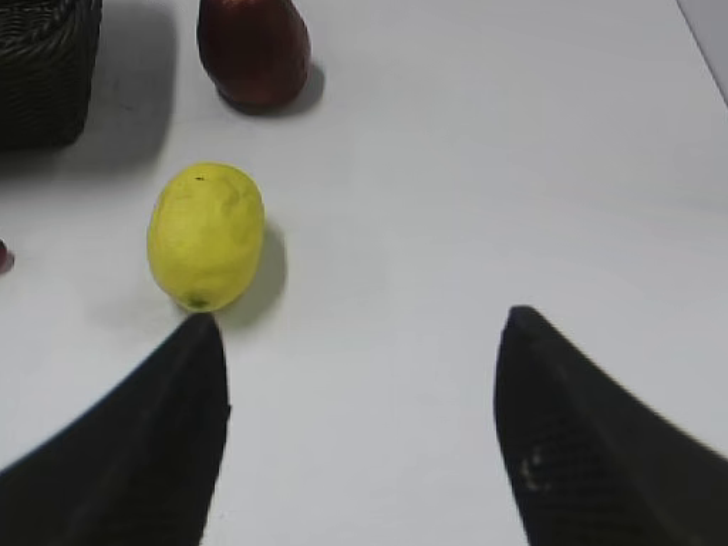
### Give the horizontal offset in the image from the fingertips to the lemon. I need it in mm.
67 mm left

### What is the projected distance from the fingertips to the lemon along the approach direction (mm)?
around 179 mm

